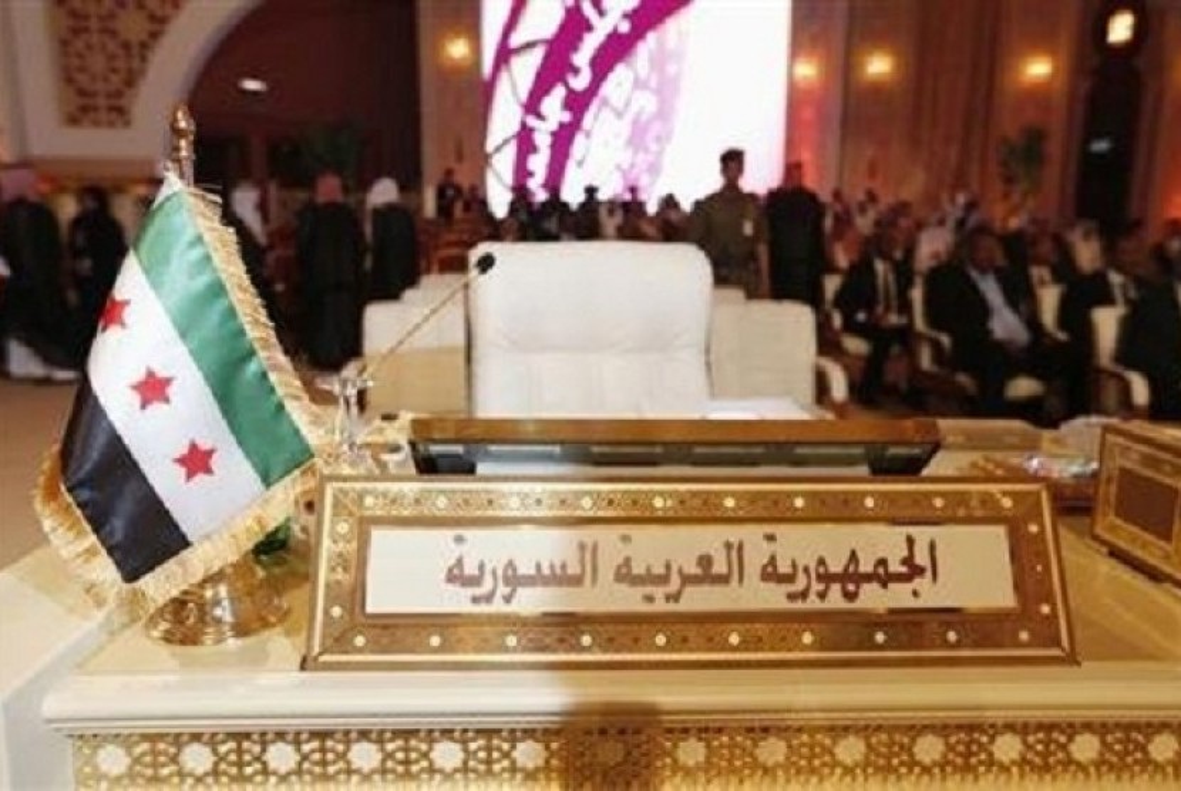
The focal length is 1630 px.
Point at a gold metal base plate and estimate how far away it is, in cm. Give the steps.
Pixel: (219, 608)
Edge pixels: (148, 630), (275, 591)
Span in the image = sqrt((275 - 148)^2 + (630 - 591)^2) = 133 px
True span: about 9.3 cm
Distance from the camera = focal length * true span / span in the image = 1630 * 9.3 / 133 = 114.0 cm
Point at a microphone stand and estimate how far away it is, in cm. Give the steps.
Pixel: (364, 379)
Edge pixels: (330, 464), (484, 253)
Span in the image = sqrt((484 - 330)^2 + (464 - 253)^2) = 261 px
True span: about 20.9 cm
Distance from the camera = focal length * true span / span in the image = 1630 * 20.9 / 261 = 130.5 cm
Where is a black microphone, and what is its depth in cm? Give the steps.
Pixel: (433, 312)
Edge pixels: (357, 374), (495, 256)
Span in the image = sqrt((495 - 357)^2 + (374 - 256)^2) = 182 px
True span: about 15.6 cm
Distance from the camera = focal length * true span / span in the image = 1630 * 15.6 / 182 = 139.7 cm
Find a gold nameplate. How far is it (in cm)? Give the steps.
Pixel: (682, 574)
Edge pixels: (318, 574), (1057, 574)
Span in the image = 1057 - 318 = 739 px
True span: about 50.4 cm
Distance from the camera = focal length * true span / span in the image = 1630 * 50.4 / 739 = 111.2 cm
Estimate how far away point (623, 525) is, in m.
1.117
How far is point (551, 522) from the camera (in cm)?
111.3
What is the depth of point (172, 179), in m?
1.133
